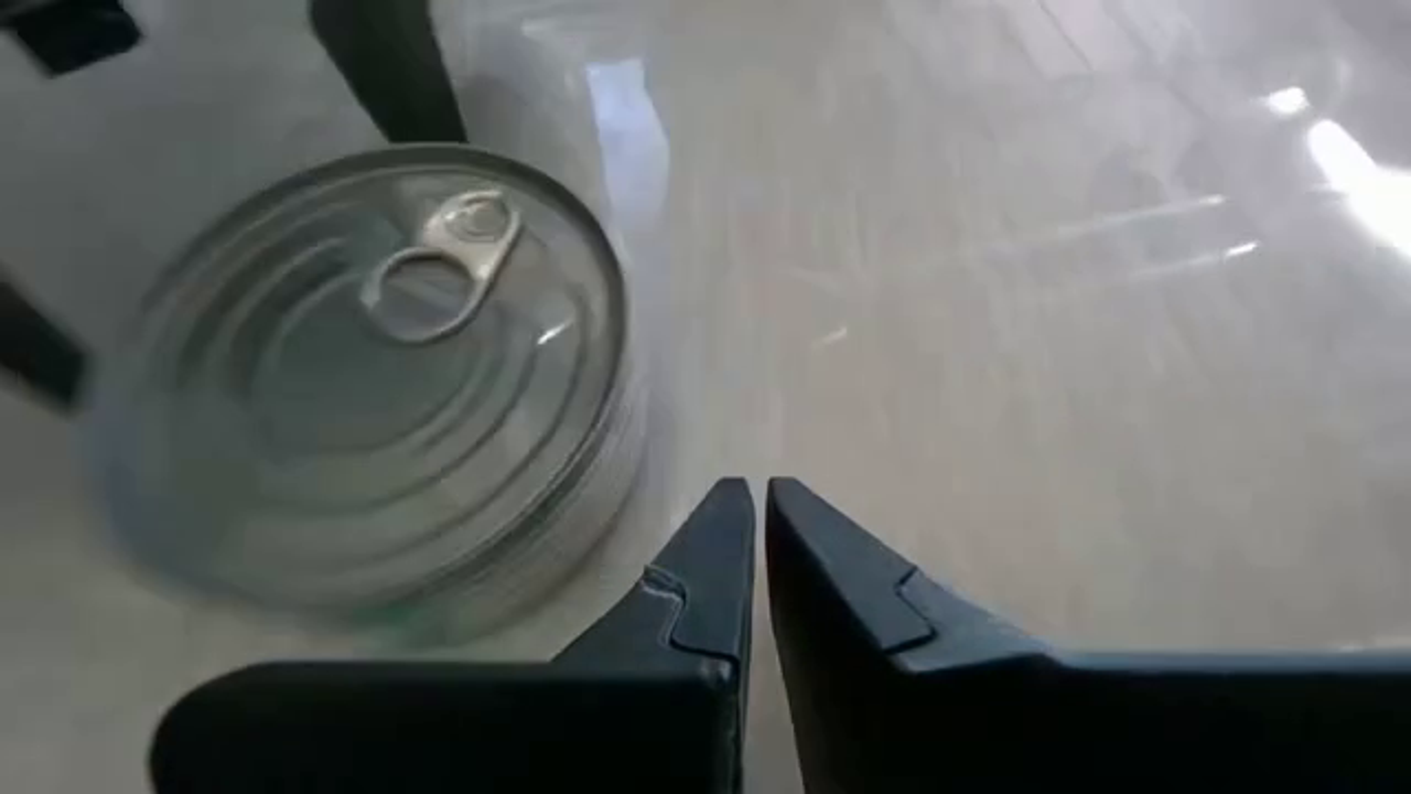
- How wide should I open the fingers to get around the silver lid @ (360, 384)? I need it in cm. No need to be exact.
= 8
